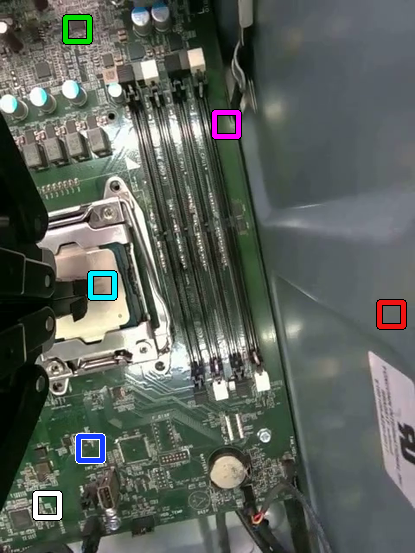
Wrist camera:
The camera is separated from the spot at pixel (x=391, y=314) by 6.2 centimeters.
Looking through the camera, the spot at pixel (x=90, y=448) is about 18.8 centimeters away.
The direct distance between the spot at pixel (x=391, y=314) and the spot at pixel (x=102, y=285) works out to 13.3 centimeters.
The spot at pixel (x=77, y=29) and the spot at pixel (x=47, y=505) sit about 24.9 centimeters from each other.
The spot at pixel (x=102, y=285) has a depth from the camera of 16.6 centimeters.
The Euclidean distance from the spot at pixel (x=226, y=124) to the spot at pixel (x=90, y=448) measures 18.4 centimeters.
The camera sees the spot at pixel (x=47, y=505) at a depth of 19.3 centimeters.
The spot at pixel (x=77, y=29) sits 15.5 centimeters from the camera.
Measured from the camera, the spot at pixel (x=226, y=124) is 16.2 centimeters away.
